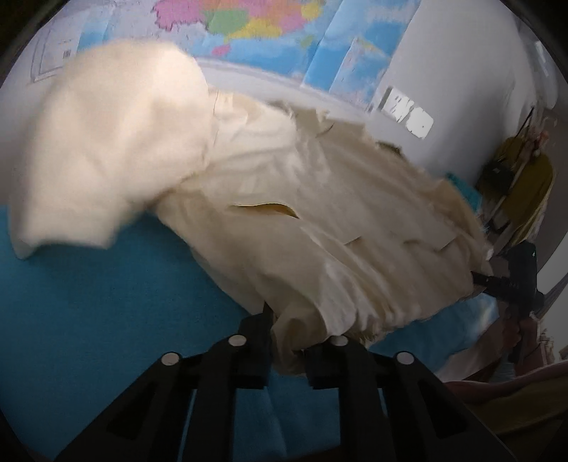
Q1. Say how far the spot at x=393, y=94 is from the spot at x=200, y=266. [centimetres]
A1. 67.0

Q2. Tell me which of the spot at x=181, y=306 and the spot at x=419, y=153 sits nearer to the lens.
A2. spot at x=181, y=306

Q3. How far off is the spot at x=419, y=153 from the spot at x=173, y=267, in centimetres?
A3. 84.1

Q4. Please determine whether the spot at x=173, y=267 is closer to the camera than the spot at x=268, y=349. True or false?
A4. False

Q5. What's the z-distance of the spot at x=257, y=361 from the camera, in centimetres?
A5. 6.5

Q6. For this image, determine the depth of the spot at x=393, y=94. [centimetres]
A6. 47.8

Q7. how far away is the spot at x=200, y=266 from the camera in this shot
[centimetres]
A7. 14.3

